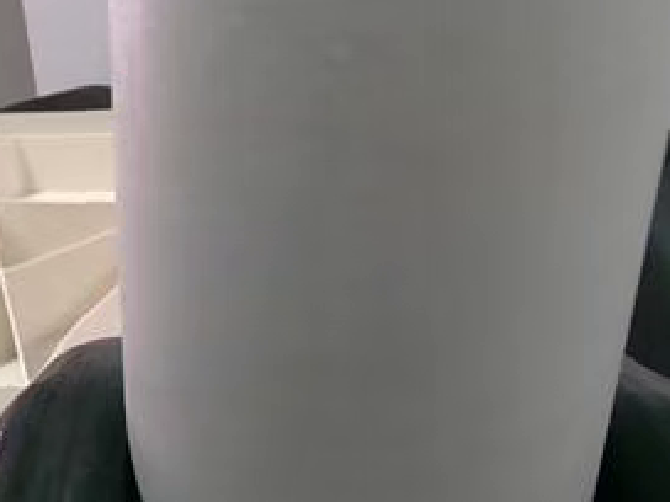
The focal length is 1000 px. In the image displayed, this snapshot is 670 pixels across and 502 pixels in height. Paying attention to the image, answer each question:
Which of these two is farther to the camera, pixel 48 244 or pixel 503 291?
pixel 48 244

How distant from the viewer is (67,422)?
2.69 inches

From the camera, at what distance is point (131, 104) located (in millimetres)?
62

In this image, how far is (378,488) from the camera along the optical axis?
0.060m

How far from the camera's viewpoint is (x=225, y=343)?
0.195ft

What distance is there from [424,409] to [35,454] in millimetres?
27

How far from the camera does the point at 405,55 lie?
0.180 feet

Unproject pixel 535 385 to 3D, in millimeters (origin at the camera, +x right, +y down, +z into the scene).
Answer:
(12, 8, 61)

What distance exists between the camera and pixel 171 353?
0.203ft

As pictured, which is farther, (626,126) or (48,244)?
(48,244)

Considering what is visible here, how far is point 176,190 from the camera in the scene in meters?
0.060

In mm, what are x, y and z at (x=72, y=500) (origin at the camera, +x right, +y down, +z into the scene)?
(-17, 16, 63)

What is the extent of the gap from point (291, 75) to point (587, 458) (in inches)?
1.26

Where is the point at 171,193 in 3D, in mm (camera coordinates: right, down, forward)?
(-10, -3, 60)

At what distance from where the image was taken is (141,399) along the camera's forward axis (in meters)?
0.065

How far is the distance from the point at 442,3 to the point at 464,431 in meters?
0.025

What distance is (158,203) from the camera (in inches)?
2.39
